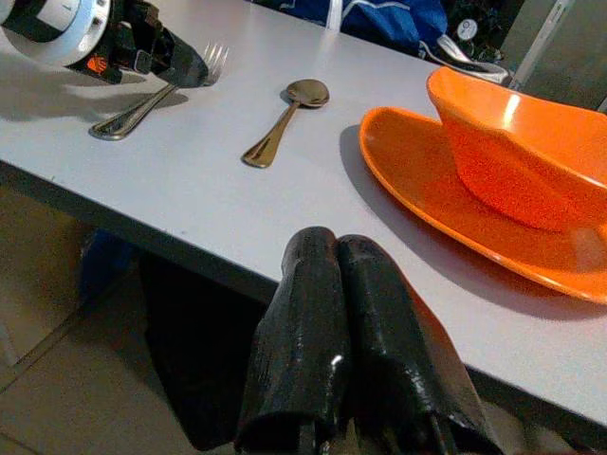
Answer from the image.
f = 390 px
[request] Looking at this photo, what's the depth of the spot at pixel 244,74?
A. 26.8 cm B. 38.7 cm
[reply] B. 38.7 cm
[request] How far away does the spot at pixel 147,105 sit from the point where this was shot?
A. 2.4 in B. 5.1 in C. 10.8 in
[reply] C. 10.8 in
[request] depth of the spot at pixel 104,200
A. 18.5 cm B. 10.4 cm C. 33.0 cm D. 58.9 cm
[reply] A. 18.5 cm
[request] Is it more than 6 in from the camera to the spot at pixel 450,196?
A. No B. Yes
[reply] B. Yes
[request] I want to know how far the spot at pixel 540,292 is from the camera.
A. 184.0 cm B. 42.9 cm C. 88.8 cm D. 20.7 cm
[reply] D. 20.7 cm
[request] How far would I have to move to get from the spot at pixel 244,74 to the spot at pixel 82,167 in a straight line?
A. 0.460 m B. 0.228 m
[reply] B. 0.228 m
